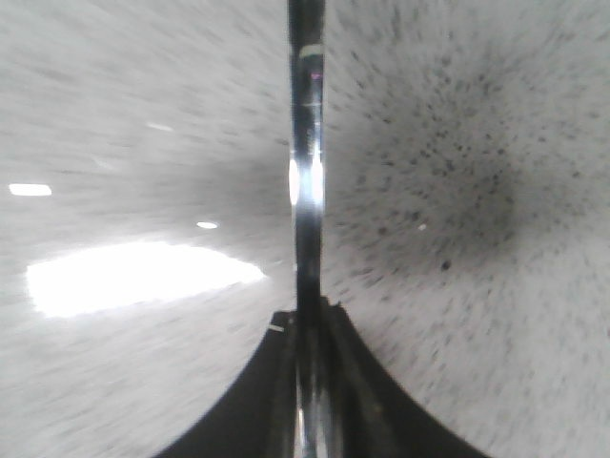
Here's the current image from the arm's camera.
I want to know how far pixel (106,337) is from the camera.
Options: 7.1 inches | 15.6 inches
-> 7.1 inches
Which sits in front relative to the camera, pixel (593,56) or pixel (589,422)?
Options: pixel (589,422) | pixel (593,56)
-> pixel (593,56)
how far is it pixel (434,383) to pixel (589,422)
Options: 2.7 inches | 1.3 inches | 5.4 inches | 10.8 inches
-> 2.7 inches
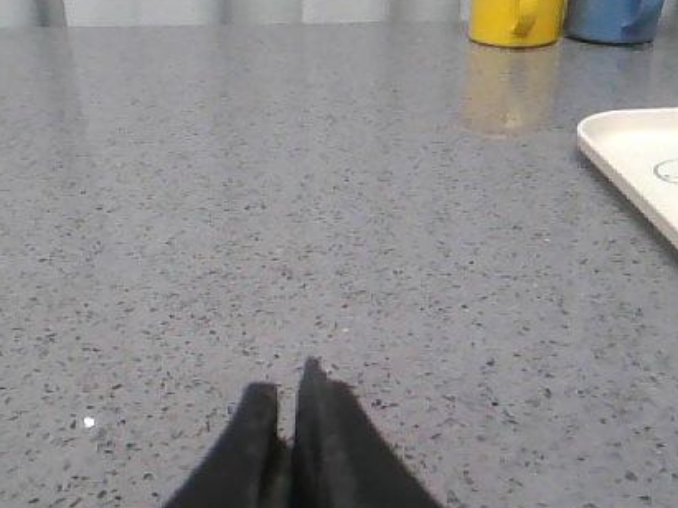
I want to know how far pixel (185,474) is from the camera.
Options: 3.8 inches | 8.1 inches
-> 8.1 inches
Which sits in front relative to the camera, pixel (449,319) or pixel (48,449)?
Options: pixel (449,319) | pixel (48,449)
-> pixel (48,449)
how far is it pixel (23,333) to pixel (609,38)
Options: 19.2 inches | 193.7 inches | 89.7 inches | 41.5 inches
-> 19.2 inches
